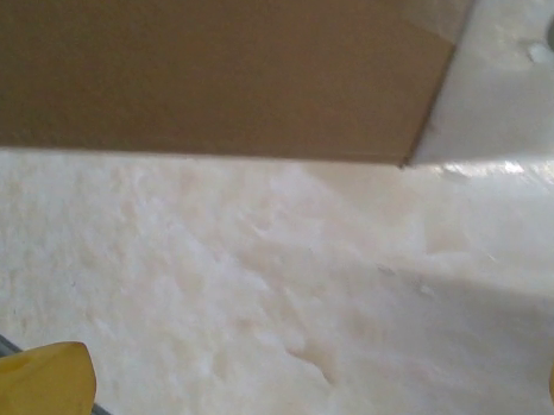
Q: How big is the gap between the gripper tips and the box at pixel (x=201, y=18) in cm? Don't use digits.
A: seven centimetres
